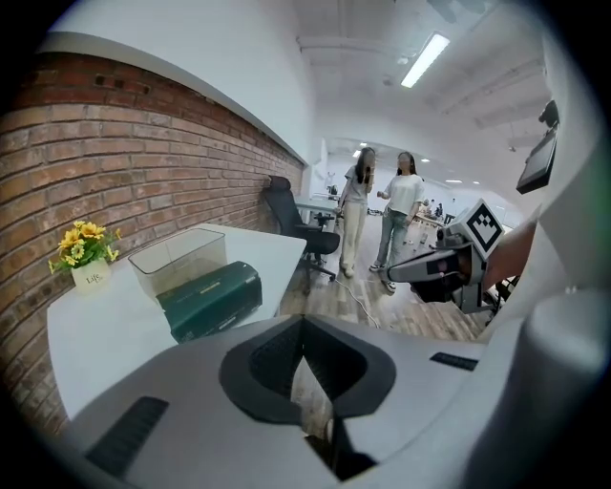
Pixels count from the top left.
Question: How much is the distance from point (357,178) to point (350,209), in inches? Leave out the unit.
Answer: 16.2

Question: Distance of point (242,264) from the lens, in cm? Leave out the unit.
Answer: 25.2

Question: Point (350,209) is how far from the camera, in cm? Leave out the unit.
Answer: 164.7

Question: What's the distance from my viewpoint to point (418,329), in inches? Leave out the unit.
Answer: 38.8

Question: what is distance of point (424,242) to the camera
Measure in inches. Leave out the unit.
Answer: 121.2

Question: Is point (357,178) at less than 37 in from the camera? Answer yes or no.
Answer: No.

